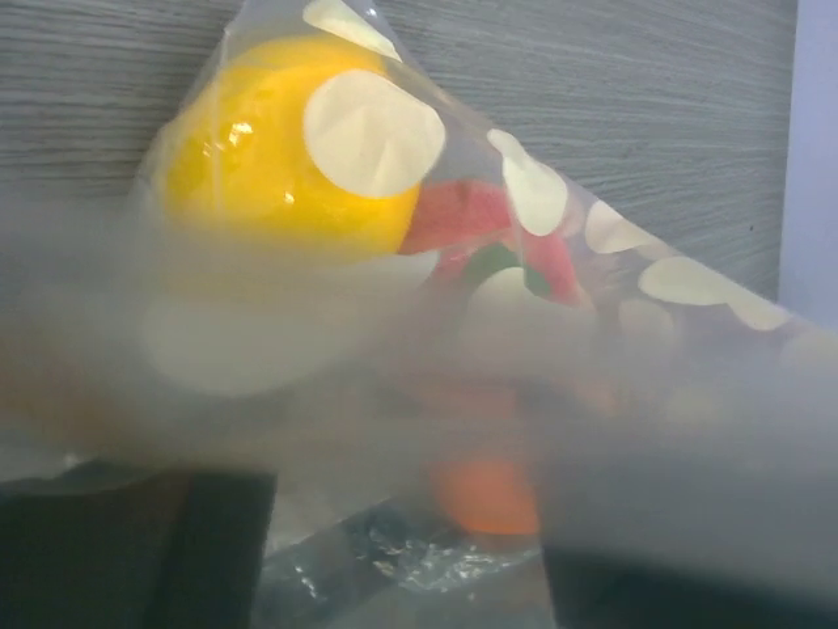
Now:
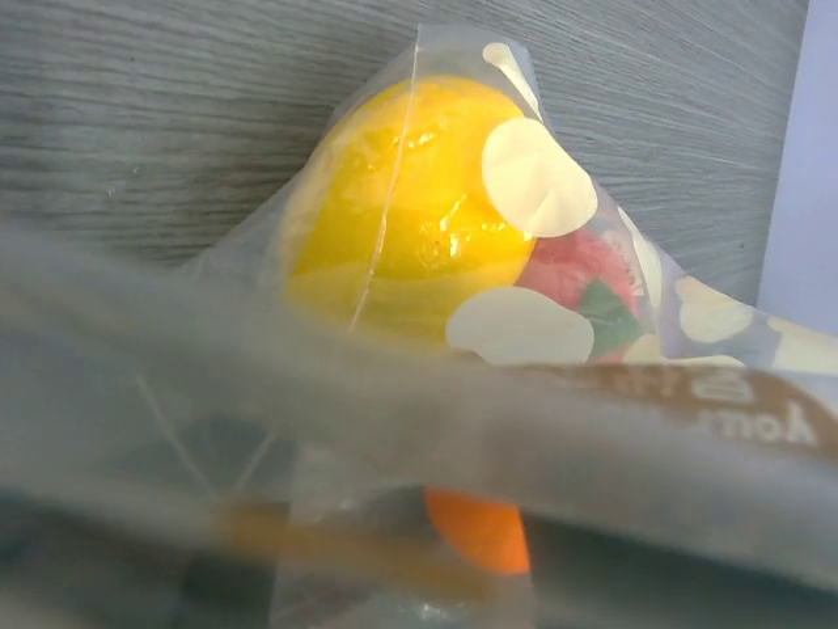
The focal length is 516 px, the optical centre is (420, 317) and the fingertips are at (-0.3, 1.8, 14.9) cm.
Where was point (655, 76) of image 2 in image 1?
[625, 75]
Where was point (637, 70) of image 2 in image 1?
[603, 71]
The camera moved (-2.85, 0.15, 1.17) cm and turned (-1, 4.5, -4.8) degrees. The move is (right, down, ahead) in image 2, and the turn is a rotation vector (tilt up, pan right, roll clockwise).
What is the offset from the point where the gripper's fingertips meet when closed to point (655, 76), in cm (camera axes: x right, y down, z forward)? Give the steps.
Same point in image 1: (625, 75)
Lens distortion: small
Corrected for the turn = (625, 75) rotated by (1, -4.5, 4.8) degrees = (600, 87)
Shift in x = 600 - 655 = -55 px
Pixels from centre = 600 - 420 = 180 px
Depth = (focal length * move right - pixels from centre * move ahead) / shift = (516 * (-2.85) - 180 * 1.17) / (-55) = (-1470.6 - 210.6) / (-55) = -1681.2 / (-55) = 30.6 cm
Right of the camera ≈ 14.1 cm
Down from the camera ≈ -14.4 cm
Offset = (right, down, depth) - fingertips = (14.1, -14.4, 30.6) - (-0.3, 1.8, 14.9) = (14.4, -16.2, 15.7) cm
Between the fingers? no
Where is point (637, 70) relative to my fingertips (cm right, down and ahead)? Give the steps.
Same point in image 1: (603, 71)
Lens distortion: small
Corrected for the turn = (603, 71) rotated by (1, -4.5, 4.8) degrees = (580, 81)
Shift in x = 580 - 637 = -57 px
Pixels from centre = 580 - 420 = 160 px
Depth = (focal length * move right - pixels from centre * move ahead) / shift = (516 * (-2.85) - 160 * 1.17) / (-57) = (-1470.6 - 187.2) / (-57) = -1657.8 / (-57) = 29.1 cm
Right of the camera ≈ 12.4 cm
Down from the camera ≈ -14.1 cm
Offset = (right, down, depth) - fingertips = (12.4, -14.1, 29.1) - (-0.3, 1.8, 14.9) = (12.7, -15.9, 14.2) cm
Between the fingers? no
